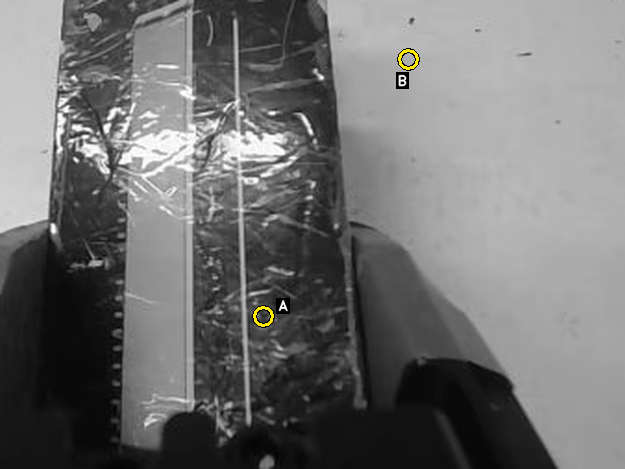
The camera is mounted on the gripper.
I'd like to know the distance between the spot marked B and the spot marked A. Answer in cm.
Around 10.6cm

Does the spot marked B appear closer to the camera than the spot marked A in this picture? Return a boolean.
False

